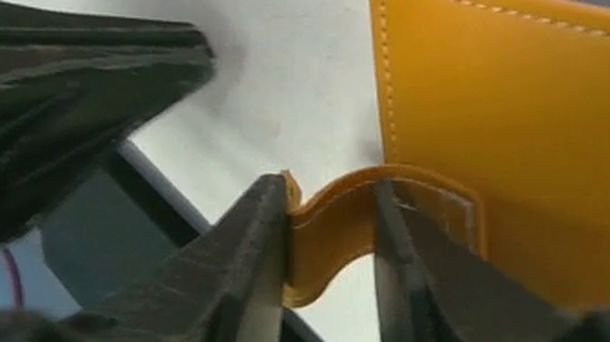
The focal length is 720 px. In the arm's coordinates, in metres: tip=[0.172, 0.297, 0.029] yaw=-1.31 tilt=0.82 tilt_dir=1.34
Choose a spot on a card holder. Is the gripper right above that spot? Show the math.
Card holder: pixel (607, 100)
Spot straight below the gripper: (329, 195)
Error right in the image ≈ 0.048 m
Error up in the image ≈ 0.037 m
Image right, in the arm's axes = (cos(yaw), sin(yaw)) = (cos(-1.31), sin(-1.31)) = (0.258, -0.966)
Image up, in the arm's axes = (-sin(yaw), cos(yaw)) = (0.966, 0.258)
Move = error right × image right + error up × image up = 0.048 × (0.258, -0.966) + 0.037 × (0.966, 0.258) = (0.048, -0.037) m
Goal = tip + move = (0.172, 0.297) + (0.048, -0.037) = (0.220, 0.260) m
Distance to move = √(0.048² + (-0.037)²) = 0.061 m
Lined up (within 0.02 m)? 0.061 ≥ 0.02, so no
